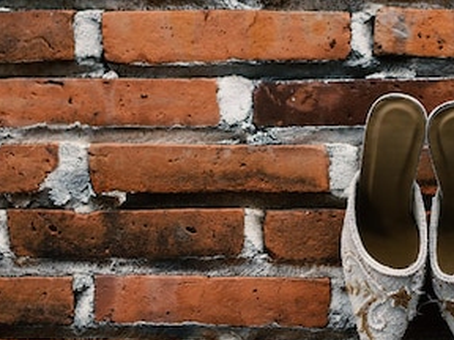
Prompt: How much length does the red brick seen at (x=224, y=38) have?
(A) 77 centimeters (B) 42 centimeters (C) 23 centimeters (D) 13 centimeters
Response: C

